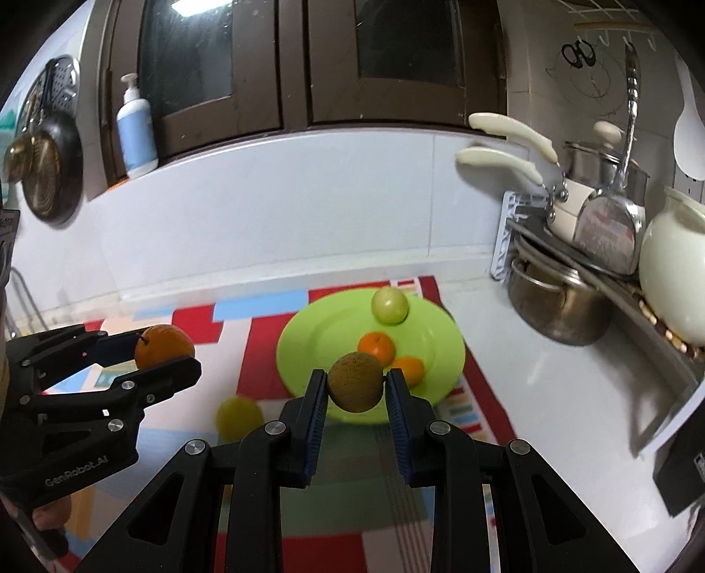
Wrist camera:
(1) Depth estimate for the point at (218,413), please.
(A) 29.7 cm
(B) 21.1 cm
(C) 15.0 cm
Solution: (B)
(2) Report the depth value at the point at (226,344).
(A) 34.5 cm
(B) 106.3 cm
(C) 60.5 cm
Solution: (A)
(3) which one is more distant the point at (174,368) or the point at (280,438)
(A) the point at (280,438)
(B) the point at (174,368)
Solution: (B)
